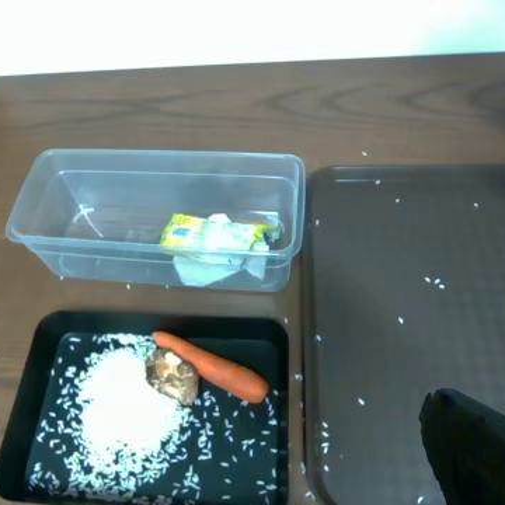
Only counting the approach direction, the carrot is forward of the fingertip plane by 28.6 cm.
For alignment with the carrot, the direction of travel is right.
